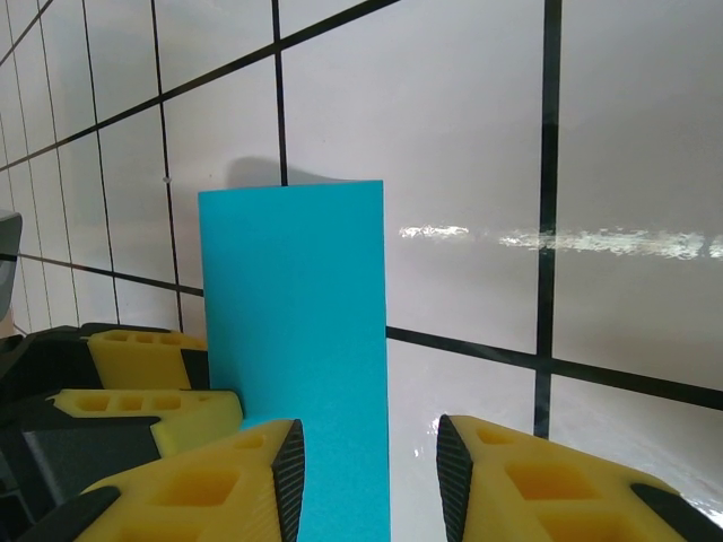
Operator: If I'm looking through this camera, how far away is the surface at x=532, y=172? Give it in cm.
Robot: About 10.7cm.
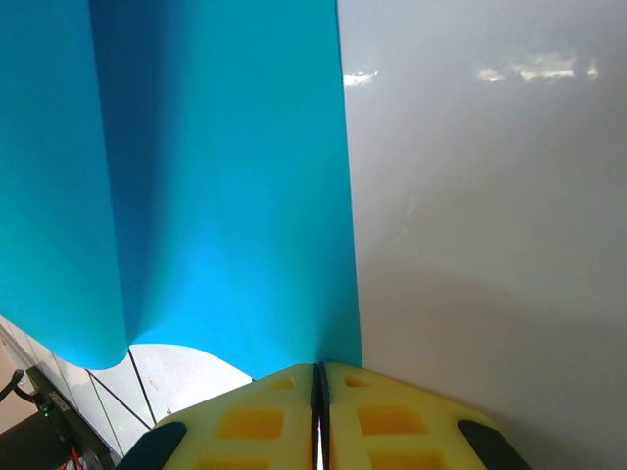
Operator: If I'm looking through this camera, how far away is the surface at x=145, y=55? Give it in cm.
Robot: About 9.1cm.
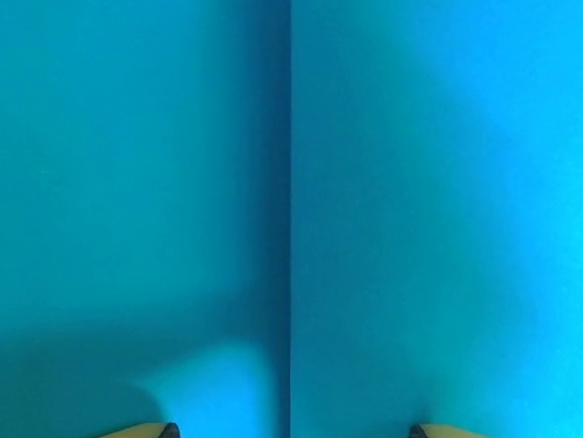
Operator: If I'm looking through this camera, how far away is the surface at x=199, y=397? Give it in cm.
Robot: About 9.8cm.
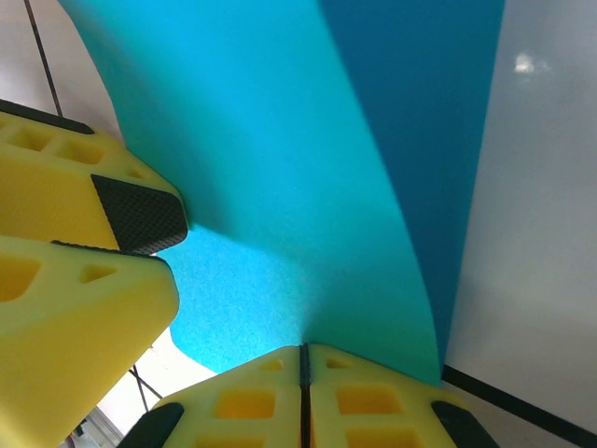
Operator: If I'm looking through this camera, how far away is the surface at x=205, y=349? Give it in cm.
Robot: About 12.6cm.
